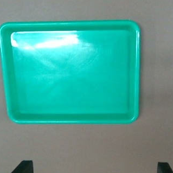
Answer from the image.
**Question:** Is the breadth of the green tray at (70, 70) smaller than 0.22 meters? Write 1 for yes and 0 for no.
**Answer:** 0

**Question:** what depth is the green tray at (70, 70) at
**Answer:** 536 millimeters.

